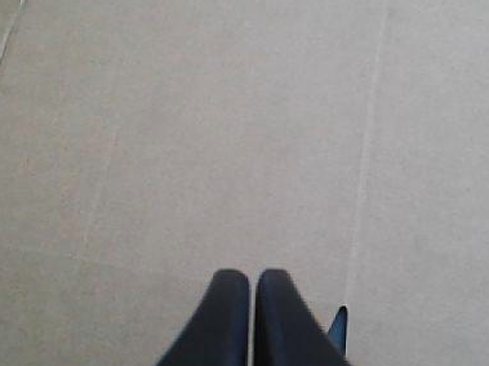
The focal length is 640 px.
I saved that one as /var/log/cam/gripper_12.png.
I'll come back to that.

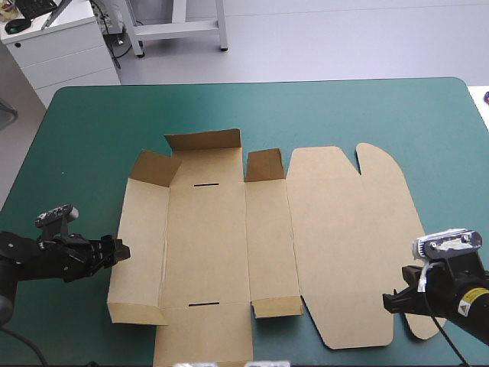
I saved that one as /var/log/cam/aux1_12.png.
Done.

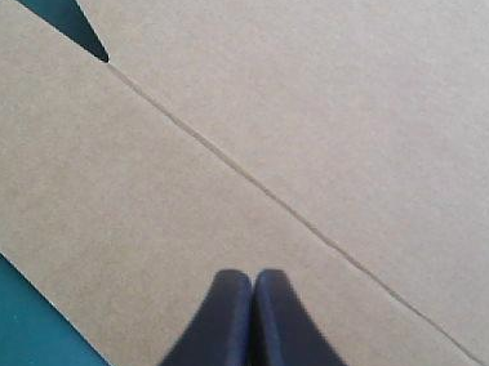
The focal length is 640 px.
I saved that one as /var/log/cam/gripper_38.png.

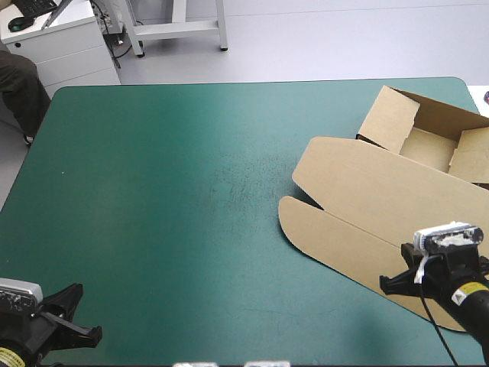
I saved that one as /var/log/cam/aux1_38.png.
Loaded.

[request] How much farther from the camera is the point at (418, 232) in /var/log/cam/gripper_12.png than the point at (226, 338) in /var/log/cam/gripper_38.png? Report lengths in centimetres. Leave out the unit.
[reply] 19.0
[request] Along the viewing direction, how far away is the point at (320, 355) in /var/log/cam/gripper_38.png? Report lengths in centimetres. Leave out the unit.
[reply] 9.0
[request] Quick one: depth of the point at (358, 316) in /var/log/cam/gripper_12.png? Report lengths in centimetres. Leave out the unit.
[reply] 27.5
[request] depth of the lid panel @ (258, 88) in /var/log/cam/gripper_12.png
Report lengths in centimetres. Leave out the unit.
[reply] 30.5
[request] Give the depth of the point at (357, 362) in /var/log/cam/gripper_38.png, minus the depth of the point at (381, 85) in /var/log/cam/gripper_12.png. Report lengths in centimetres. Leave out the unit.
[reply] -7.0
